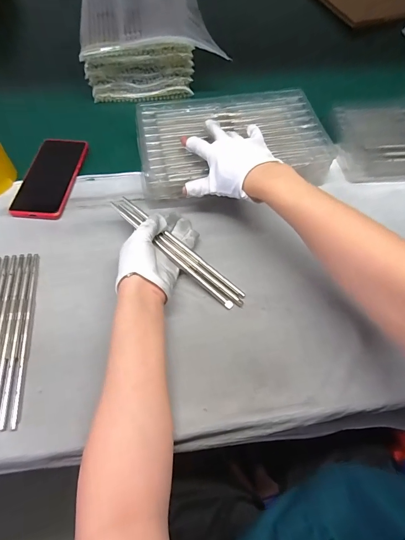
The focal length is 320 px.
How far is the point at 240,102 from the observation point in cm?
51.3

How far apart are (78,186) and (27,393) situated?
11.99 inches

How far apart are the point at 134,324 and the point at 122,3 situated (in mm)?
596

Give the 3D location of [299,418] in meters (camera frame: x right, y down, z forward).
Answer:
(0.103, 0.158, 0.341)

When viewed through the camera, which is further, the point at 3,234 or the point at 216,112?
the point at 216,112

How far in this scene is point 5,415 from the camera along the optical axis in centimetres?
33.6

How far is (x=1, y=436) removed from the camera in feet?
1.071

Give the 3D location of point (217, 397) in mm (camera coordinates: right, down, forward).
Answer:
(17, 143, 358)

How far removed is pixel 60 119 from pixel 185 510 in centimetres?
105.5

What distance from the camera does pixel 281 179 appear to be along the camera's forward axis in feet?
1.219

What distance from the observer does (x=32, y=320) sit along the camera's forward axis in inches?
15.33

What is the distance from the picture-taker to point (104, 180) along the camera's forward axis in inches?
19.96

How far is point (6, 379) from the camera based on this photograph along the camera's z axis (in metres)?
0.353

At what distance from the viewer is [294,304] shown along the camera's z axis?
40.9 centimetres

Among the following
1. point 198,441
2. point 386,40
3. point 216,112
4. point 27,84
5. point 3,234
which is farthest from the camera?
point 27,84

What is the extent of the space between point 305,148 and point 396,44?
0.522 m

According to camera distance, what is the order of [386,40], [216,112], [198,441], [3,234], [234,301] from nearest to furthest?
[198,441]
[234,301]
[3,234]
[216,112]
[386,40]

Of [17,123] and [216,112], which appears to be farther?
[17,123]

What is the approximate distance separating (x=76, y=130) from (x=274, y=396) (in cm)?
101.9

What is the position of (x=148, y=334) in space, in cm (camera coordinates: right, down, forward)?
(-5.7, 6.8, 33.8)

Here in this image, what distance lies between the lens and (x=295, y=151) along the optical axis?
1.602 ft

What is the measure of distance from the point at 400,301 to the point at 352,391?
12.4 cm

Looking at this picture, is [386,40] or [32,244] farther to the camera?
[386,40]
